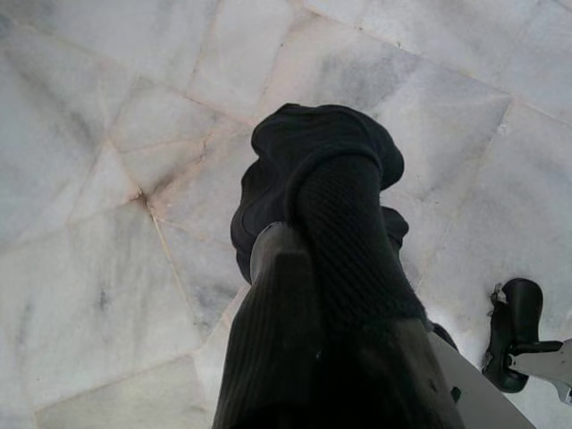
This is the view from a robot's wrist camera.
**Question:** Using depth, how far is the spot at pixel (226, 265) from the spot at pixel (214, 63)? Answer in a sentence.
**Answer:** The distance from the spot at pixel (226, 265) to the spot at pixel (214, 63) is 39.0 cm.

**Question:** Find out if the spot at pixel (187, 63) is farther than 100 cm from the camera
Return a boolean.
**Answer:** false

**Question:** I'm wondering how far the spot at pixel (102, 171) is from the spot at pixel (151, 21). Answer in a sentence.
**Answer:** The spot at pixel (151, 21) and the spot at pixel (102, 171) are 31.2 cm apart.

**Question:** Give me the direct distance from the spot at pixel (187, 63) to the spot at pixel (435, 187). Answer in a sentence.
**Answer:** The real-world distance between the spot at pixel (187, 63) and the spot at pixel (435, 187) is approximately 52.5 cm.

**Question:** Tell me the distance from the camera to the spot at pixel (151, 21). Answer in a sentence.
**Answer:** The distance between the lens and the spot at pixel (151, 21) is 71.4 cm.

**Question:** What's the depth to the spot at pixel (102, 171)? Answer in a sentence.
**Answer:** The distance between the lens and the spot at pixel (102, 171) is 70.9 cm.

